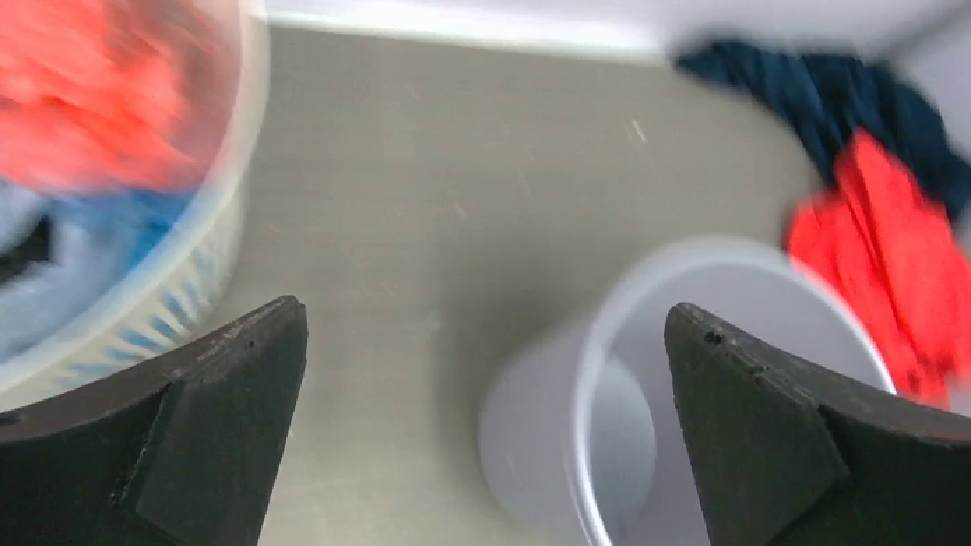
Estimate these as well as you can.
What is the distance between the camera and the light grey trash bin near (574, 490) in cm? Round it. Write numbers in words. Thirty-two centimetres
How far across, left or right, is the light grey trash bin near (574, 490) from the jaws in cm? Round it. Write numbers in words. Five centimetres right
